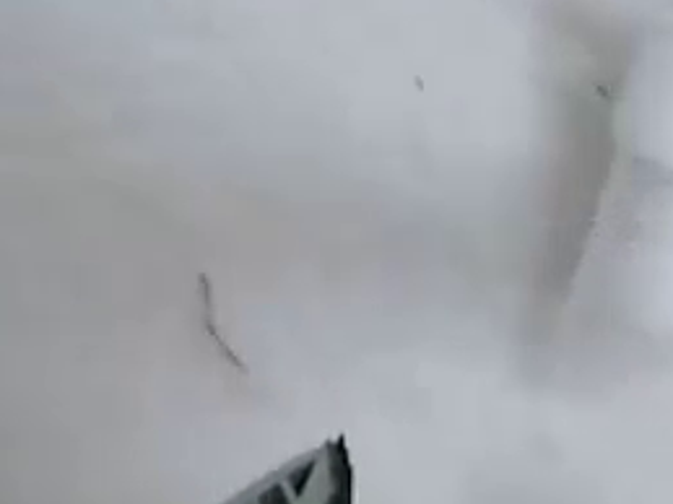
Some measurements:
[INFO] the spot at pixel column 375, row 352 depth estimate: 18.3 cm
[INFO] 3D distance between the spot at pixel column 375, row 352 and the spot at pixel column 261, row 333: 1.9 cm
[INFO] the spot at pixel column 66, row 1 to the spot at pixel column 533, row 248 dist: 8.1 cm
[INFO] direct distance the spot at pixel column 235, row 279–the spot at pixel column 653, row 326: 6.5 cm
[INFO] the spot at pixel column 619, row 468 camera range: 17.5 cm
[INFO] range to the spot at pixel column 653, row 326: 17.1 cm
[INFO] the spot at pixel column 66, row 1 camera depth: 18.7 cm
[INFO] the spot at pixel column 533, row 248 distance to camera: 17.4 cm
